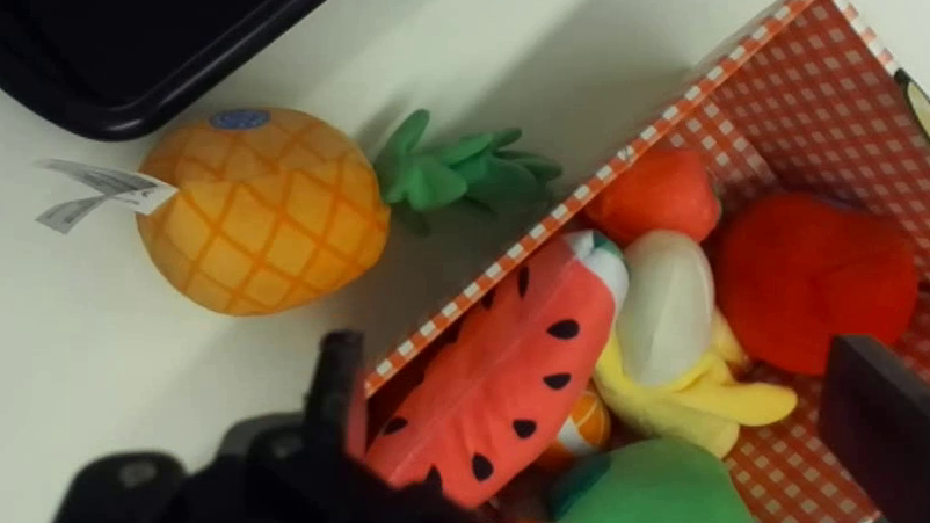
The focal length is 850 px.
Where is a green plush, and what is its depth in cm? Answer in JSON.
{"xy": [654, 498], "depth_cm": 33.0}
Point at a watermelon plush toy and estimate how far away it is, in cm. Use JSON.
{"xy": [503, 370], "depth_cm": 30.5}
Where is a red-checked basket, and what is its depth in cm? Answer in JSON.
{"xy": [874, 123], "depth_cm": 32.9}
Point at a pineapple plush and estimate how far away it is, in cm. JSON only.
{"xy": [266, 215], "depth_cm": 31.0}
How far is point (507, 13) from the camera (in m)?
0.387
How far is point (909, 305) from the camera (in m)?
0.343
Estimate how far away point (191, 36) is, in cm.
37.3
